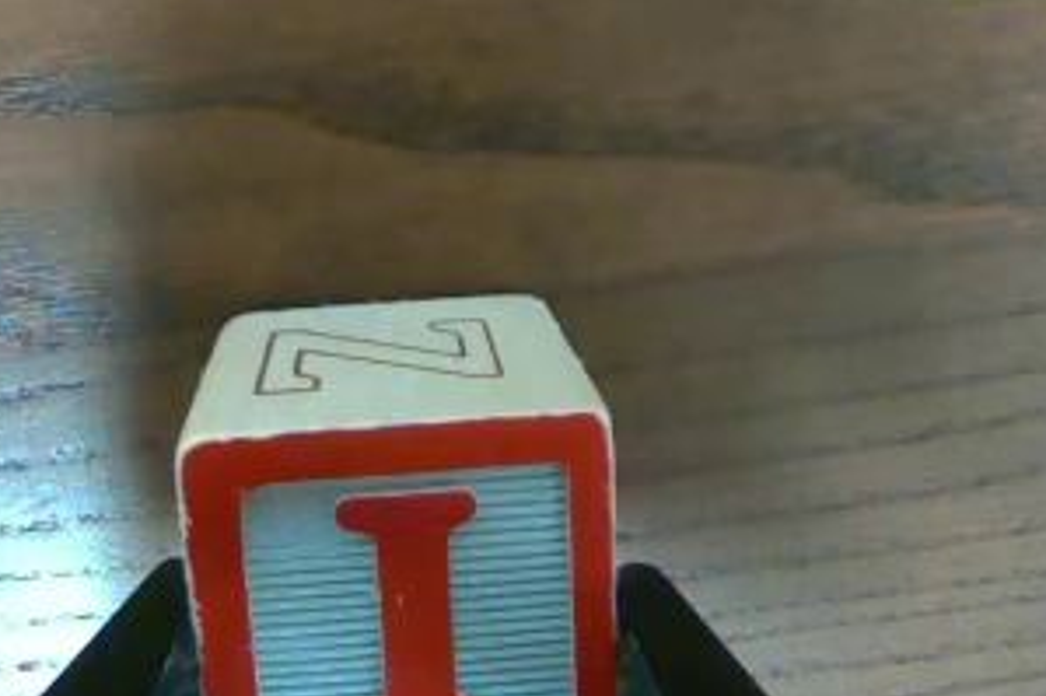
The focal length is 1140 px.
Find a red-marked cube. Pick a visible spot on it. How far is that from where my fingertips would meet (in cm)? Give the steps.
Where the fingertips would meet: at (390, 623), depth ≈ 9.5 cm
Red-marked cube: at (397, 435), depth ≈ 8.0 cm
Forward = object depth − fingertip depth = 8.0 − 9.5 = -1.5 cm
Right of the fingertips ≈ 0.1 cm
Down from the fingertips ≈ -1.9 cm
Straight-line distance = √(forward² + right² + down²) = √((-1.5)² + 0.1² + (-1.9)²) = 2.4 cm
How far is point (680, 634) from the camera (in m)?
0.078
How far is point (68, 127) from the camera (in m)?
0.105
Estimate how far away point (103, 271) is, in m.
0.107
